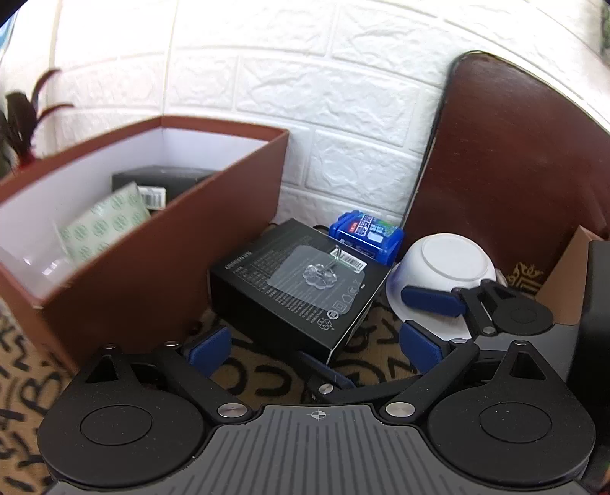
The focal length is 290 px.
Between the spot at pixel (446, 353) and the patterned cloth seen at (263, 377), the distance is 12 cm.
Along the camera's viewing axis, the patterned cloth seen at (263, 377) is 17 cm out.
The actual distance between the brown box seen at (159, 282) and the upturned white bowl seen at (453, 262) is close to 22 cm.
Of the brown box seen at (159, 282) and the spot at pixel (130, 468), the one sitting further away is the brown box seen at (159, 282).
Looking through the camera, the upturned white bowl seen at (453, 262) is about 22 cm away.
The black carton seen at (297, 286) and the spot at pixel (130, 468) are 16 cm apart.
